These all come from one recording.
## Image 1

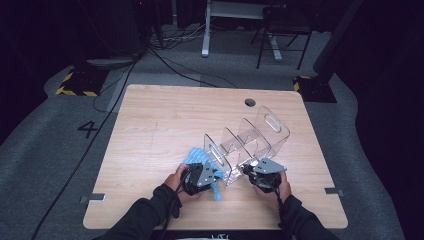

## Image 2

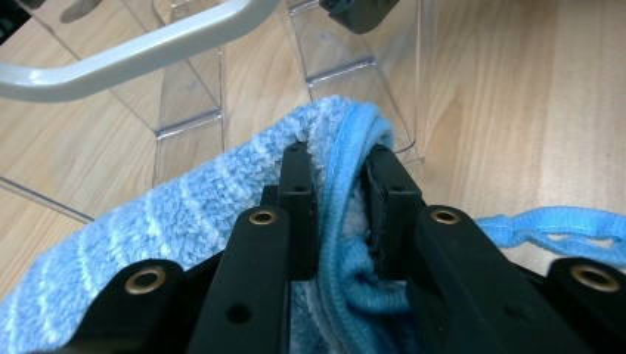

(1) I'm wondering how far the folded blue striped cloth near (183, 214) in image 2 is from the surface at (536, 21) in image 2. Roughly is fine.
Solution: 201 mm
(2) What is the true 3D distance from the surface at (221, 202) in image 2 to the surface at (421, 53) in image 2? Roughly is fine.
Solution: 141 mm
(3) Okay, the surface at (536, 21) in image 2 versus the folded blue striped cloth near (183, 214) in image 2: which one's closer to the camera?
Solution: The folded blue striped cloth near (183, 214) in image 2
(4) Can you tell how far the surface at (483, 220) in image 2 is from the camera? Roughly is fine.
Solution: 119 mm
